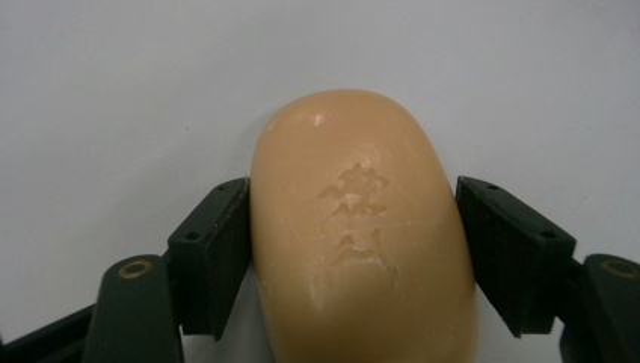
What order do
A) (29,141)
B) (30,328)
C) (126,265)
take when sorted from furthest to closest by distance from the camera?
(29,141)
(30,328)
(126,265)

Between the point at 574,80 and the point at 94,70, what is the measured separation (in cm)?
18.9

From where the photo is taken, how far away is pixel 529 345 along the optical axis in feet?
0.32

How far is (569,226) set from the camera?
10.9cm

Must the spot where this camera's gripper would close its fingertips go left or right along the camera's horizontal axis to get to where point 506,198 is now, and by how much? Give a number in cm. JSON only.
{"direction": "right", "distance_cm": 3.6}

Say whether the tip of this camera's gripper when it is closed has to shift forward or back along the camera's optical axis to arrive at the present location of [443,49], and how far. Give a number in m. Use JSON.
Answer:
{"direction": "forward", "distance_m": 0.019}

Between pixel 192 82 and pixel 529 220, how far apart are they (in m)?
0.12

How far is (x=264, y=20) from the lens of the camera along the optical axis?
0.14m

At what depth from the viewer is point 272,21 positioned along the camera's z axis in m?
0.14

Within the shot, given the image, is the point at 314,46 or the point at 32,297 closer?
the point at 32,297

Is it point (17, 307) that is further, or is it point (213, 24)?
point (213, 24)

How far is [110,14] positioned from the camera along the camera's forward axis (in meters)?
0.14

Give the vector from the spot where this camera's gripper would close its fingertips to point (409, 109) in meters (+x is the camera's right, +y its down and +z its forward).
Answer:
(0.024, -0.035, 0.010)

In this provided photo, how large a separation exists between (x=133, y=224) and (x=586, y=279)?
0.393 feet

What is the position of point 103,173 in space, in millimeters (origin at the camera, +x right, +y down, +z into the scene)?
(-75, -3, 112)

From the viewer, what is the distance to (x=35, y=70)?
0.13 m

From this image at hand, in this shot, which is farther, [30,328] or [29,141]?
[29,141]

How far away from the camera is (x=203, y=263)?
0.06 meters

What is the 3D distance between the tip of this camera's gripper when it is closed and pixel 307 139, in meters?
0.04

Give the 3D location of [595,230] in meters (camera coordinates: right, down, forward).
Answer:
(0.092, 0.016, 0.109)

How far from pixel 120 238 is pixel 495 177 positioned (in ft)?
0.42

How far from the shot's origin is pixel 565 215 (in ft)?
0.36

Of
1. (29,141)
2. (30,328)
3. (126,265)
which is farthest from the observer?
(29,141)

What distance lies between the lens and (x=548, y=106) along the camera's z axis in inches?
4.91

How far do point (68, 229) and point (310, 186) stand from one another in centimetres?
8.5

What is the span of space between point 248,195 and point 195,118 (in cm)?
4.9

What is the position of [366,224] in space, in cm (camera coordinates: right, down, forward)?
(1.0, 1.0, 7.4)
